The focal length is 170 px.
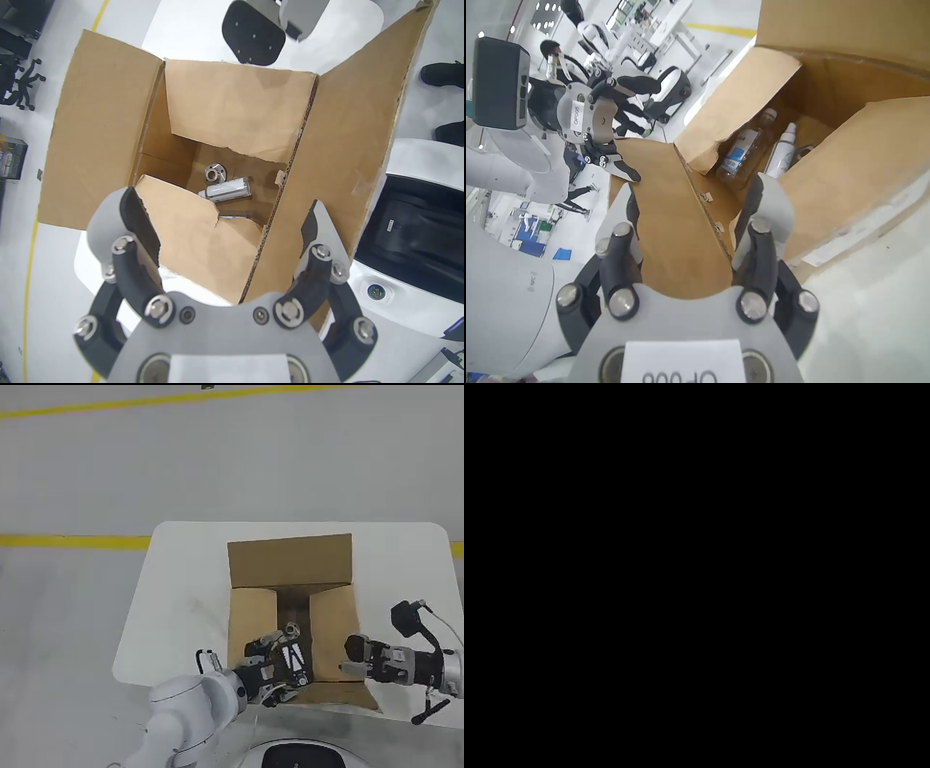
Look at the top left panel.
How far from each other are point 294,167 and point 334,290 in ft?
0.486

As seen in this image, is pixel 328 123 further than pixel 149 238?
Yes

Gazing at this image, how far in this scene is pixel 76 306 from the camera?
1523 mm

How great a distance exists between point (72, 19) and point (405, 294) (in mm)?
3542

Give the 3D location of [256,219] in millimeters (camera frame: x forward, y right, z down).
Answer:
(366, 65, 55)

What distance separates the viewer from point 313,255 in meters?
0.080

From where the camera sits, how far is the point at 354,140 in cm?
11.6

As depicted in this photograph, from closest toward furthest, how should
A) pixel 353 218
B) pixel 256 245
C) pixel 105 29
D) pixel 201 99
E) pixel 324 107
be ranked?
pixel 353 218 < pixel 324 107 < pixel 256 245 < pixel 201 99 < pixel 105 29

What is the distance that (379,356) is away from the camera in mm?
718

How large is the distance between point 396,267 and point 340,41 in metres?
0.661

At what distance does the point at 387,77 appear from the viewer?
9.8cm

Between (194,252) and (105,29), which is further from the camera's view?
(105,29)

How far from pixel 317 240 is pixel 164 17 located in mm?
696

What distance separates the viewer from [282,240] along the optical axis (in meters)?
0.175

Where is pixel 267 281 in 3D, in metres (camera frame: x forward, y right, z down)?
(0.178, 0.044, 0.093)

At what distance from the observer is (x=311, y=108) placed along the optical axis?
198 mm

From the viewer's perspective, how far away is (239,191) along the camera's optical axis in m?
0.352

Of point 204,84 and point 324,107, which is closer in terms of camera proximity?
point 324,107

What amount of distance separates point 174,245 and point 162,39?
56.7 centimetres

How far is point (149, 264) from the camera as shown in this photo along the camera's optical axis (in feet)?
0.277

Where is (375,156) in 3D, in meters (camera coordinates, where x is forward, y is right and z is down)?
(0.095, 0.085, -0.020)

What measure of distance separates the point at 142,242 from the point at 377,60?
19.1 cm

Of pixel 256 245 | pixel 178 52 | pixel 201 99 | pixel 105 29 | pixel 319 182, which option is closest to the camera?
pixel 319 182
